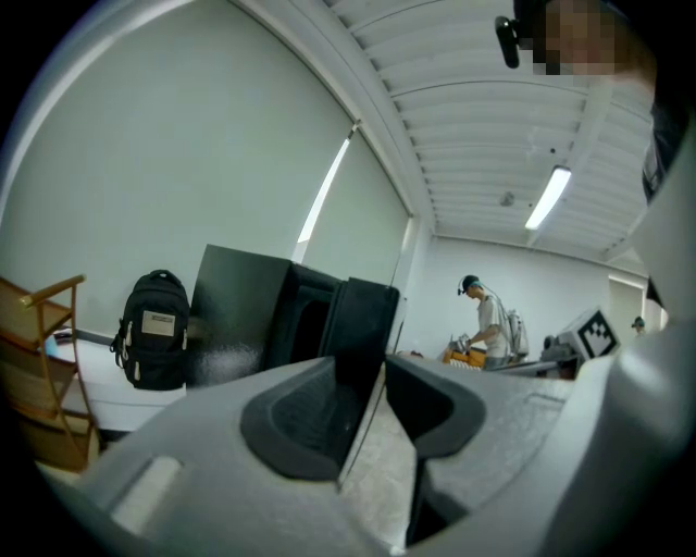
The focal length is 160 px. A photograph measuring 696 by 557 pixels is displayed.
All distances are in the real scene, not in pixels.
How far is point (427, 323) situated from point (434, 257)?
1.270 metres

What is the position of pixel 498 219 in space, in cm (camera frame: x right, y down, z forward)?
(233.4, -92.4, 202.3)

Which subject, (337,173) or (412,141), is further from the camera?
(412,141)

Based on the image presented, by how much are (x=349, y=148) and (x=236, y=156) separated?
3.089 ft

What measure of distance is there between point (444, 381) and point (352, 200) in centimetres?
147.8

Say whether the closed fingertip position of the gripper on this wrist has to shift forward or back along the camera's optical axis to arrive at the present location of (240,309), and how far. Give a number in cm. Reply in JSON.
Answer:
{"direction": "forward", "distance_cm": 5.4}

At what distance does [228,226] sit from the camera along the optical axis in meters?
0.682

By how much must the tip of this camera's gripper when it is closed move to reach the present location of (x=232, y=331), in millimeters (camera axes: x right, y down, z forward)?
(-151, 12, 56)

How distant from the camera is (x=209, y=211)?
587 millimetres

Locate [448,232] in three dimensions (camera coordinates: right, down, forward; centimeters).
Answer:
(181.9, -84.7, 278.4)

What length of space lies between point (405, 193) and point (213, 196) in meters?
2.035

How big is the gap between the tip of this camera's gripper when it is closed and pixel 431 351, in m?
3.148

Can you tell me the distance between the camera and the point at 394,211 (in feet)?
6.524

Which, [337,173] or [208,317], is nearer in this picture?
[208,317]

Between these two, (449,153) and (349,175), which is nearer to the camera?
(349,175)

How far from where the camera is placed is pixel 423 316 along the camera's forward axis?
9.319 feet

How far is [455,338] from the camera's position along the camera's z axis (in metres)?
2.494

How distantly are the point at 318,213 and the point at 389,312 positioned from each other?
3.725 ft

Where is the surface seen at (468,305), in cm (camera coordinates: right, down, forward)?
(203.9, 49.5, 251.8)

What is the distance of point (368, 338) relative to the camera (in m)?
0.101

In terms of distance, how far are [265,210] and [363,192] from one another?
3.155ft

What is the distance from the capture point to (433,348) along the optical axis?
103.13 inches

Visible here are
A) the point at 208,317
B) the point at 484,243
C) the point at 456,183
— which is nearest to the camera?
the point at 208,317

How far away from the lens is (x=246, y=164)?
0.661 m

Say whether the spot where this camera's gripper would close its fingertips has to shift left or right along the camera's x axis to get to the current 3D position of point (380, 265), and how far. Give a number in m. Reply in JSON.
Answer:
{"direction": "right", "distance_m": 0.327}

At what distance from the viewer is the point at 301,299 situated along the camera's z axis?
0.155 m

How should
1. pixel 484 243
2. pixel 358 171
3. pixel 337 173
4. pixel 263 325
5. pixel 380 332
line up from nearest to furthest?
pixel 380 332 → pixel 263 325 → pixel 337 173 → pixel 358 171 → pixel 484 243
